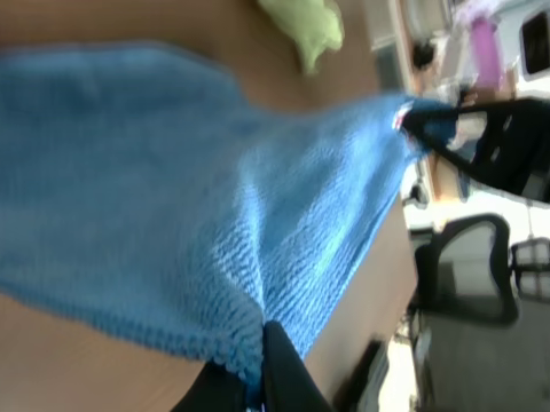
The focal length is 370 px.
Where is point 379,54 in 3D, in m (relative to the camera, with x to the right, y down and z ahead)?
(0.296, -0.431, 1.074)

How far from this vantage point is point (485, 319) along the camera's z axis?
1823 millimetres

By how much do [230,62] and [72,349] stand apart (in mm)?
335

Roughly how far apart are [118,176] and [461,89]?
1.875 meters

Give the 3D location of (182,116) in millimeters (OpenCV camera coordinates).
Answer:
(-84, -81, 332)

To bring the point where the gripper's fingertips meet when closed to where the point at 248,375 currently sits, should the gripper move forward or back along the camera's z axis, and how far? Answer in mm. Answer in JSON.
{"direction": "back", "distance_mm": 25}

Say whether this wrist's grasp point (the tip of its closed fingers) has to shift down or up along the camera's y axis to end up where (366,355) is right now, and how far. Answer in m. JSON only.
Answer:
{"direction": "down", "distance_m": 0.234}

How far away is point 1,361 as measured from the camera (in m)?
0.210

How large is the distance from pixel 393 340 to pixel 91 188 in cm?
75.8

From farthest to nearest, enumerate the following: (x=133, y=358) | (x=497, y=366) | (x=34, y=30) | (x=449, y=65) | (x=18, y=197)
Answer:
(x=497, y=366), (x=449, y=65), (x=133, y=358), (x=34, y=30), (x=18, y=197)

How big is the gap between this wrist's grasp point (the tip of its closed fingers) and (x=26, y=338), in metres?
0.203

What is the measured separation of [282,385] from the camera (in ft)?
0.202

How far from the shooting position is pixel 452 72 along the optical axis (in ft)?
4.221

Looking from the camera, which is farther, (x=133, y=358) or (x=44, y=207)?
(x=133, y=358)

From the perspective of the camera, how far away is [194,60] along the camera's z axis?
36.9 cm

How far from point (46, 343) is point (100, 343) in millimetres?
39

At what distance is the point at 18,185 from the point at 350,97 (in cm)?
64.2

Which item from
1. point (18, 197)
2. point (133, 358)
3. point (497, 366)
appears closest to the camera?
point (18, 197)

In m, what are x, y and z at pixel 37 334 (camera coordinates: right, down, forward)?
(-0.153, 0.083, 0.228)

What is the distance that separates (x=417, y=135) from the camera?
0.273m

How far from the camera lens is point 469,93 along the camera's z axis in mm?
1798

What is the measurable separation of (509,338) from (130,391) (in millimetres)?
3434

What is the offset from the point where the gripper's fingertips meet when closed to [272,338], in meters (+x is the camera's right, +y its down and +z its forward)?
(0.006, -0.005, -0.015)

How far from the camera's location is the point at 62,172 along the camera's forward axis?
0.238 metres

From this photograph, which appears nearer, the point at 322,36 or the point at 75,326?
the point at 75,326

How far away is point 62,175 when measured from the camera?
0.776ft

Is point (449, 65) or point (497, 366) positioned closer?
point (449, 65)
